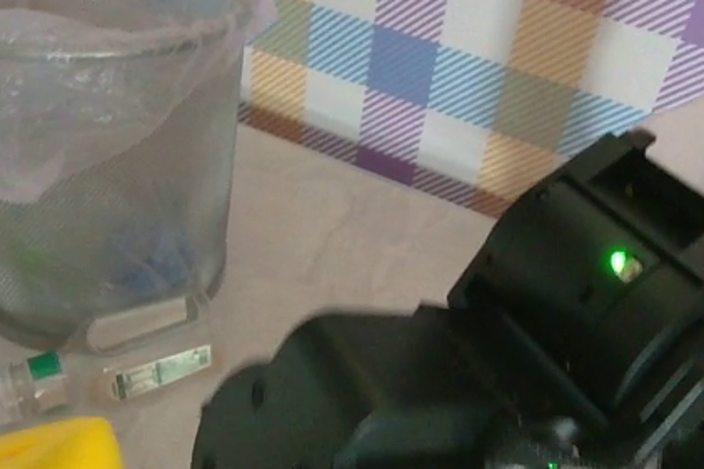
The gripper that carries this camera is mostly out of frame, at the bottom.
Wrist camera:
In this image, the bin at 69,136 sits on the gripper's left.
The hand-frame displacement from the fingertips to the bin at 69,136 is 0.226 m to the left, 0.063 m down and 0.304 m forward.
